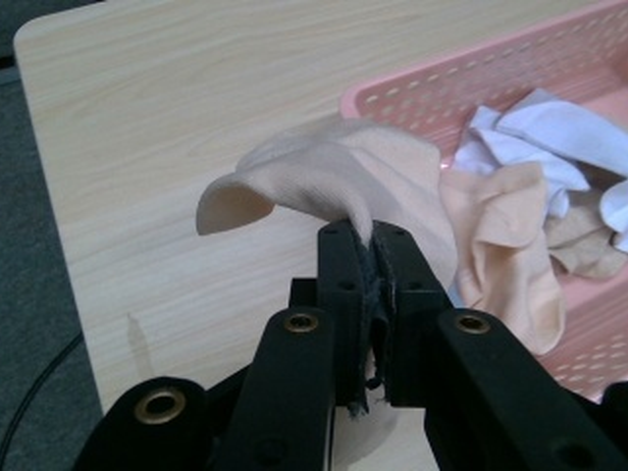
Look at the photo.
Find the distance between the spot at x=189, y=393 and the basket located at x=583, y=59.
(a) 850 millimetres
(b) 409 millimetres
(b) 409 millimetres

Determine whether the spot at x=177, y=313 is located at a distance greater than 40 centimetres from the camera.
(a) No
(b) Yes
(a) No

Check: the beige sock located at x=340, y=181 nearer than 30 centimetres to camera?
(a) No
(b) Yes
(b) Yes

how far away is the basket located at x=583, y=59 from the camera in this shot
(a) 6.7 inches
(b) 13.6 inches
(b) 13.6 inches

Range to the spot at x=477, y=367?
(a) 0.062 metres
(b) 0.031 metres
(a) 0.062 metres

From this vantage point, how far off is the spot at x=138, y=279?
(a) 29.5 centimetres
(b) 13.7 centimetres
(a) 29.5 centimetres

